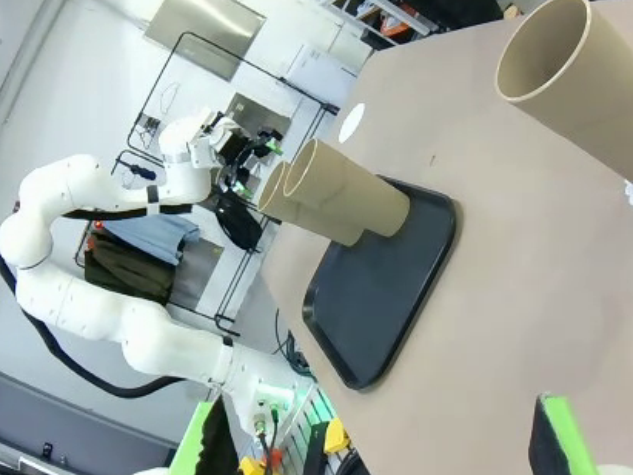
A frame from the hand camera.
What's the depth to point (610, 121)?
Close to 12.3in.
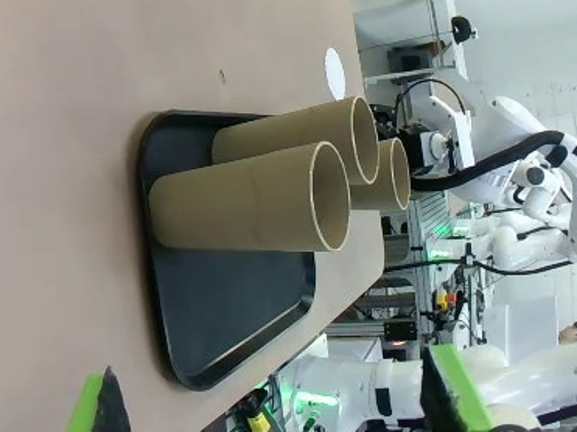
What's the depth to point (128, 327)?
Close to 17.6in.
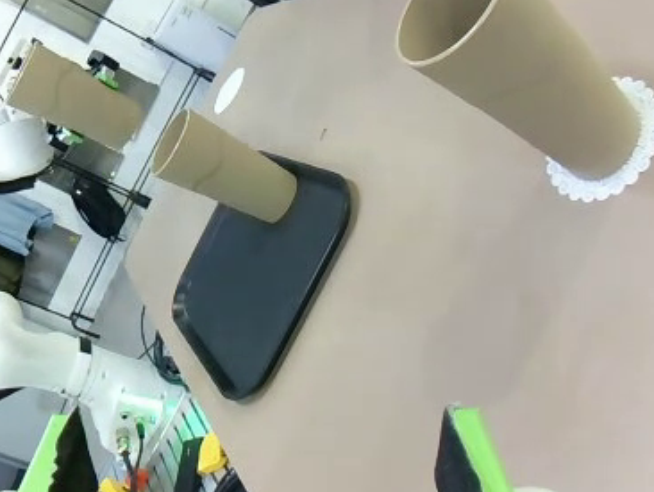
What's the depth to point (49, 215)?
Close to 167.4in.
